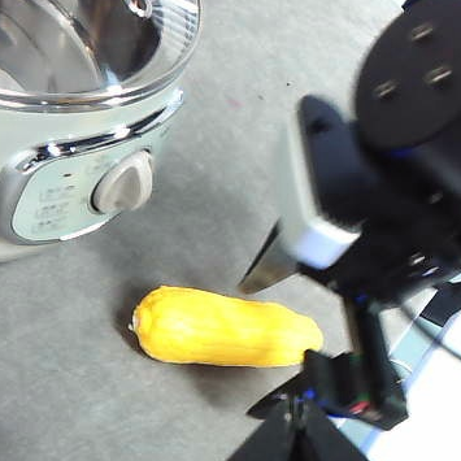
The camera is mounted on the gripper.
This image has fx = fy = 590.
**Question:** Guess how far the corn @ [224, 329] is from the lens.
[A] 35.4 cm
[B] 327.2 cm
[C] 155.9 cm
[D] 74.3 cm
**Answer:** [A]

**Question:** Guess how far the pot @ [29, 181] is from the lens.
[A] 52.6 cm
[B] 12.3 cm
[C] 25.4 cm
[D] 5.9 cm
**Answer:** [C]

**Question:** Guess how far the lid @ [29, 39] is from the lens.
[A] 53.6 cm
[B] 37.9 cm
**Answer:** [B]

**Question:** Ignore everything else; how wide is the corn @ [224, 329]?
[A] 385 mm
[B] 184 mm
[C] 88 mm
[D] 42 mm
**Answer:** [D]

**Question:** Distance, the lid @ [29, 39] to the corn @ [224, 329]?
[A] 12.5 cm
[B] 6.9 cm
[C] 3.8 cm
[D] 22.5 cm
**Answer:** [D]

